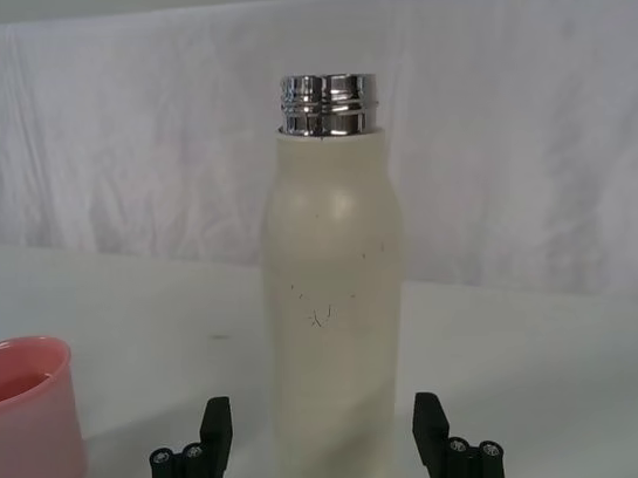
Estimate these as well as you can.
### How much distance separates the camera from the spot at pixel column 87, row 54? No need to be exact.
Approximately 0.61 meters.

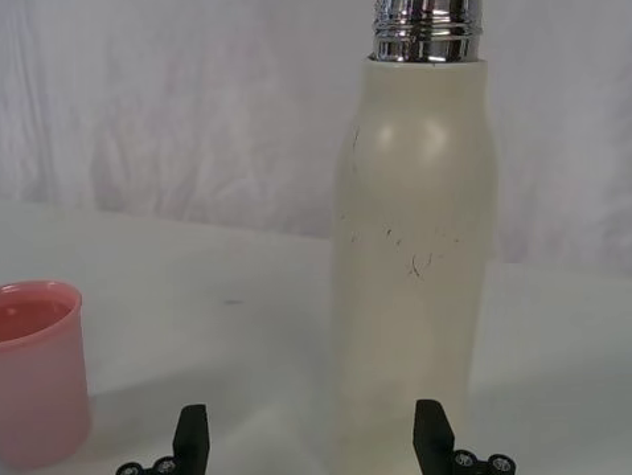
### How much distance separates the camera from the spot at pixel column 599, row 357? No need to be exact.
Approximately 0.37 meters.

